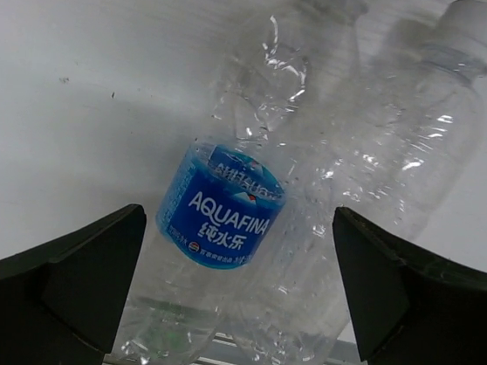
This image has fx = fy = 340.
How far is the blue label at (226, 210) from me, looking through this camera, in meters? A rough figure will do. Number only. 0.15
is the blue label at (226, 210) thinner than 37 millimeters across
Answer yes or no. no
